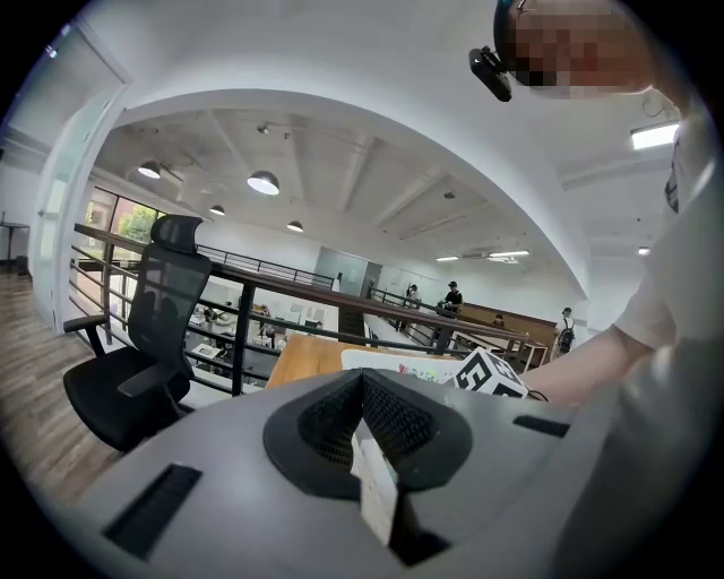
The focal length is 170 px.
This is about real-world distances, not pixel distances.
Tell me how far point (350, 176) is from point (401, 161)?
1.496 meters

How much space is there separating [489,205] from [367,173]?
9.559 ft

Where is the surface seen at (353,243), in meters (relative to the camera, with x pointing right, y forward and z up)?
(-0.239, 6.534, 1.688)

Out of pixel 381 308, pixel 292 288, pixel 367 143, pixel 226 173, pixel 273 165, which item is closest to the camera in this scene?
pixel 292 288

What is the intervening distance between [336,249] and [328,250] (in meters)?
0.307

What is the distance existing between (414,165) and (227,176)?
577.2 cm

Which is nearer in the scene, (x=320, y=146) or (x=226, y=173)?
(x=320, y=146)

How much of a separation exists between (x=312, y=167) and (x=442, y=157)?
3.992 meters

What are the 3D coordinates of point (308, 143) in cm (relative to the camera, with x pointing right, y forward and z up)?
(-110.6, 295.9, 310.8)

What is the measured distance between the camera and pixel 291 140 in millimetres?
2812

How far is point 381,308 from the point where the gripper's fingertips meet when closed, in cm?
88.0

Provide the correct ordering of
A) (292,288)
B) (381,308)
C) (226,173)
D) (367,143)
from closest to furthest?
(292,288) < (381,308) < (367,143) < (226,173)

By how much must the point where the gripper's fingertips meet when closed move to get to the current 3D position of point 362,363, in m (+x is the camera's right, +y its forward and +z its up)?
(-0.003, 0.152, -0.071)

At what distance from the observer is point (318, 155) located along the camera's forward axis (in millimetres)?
3343

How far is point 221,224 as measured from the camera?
5265 millimetres

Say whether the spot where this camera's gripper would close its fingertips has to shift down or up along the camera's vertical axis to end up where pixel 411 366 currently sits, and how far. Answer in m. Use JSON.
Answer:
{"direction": "down", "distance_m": 0.092}

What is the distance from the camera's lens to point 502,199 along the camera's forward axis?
1190mm

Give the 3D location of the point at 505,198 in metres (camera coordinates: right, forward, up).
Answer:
(1.310, 1.161, 0.799)

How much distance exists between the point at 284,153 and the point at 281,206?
106.13 inches

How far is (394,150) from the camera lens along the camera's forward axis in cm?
276.9

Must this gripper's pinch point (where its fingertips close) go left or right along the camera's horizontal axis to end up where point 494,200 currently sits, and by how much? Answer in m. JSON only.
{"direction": "right", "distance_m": 1.257}

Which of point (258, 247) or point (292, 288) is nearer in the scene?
point (292, 288)

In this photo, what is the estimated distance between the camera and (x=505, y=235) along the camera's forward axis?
12.642 feet

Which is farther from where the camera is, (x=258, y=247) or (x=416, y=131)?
(x=258, y=247)

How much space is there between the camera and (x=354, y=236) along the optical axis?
6.500 metres

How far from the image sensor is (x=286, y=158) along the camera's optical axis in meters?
3.472

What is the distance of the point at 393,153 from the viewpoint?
2.847 metres
